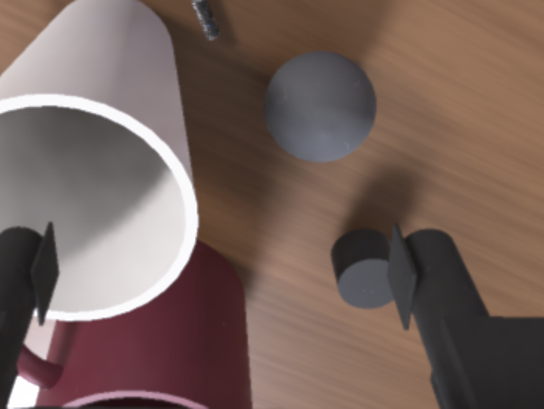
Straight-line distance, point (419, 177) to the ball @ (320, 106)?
87 millimetres
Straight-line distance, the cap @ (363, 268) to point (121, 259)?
135 millimetres
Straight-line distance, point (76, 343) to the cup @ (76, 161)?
74 millimetres
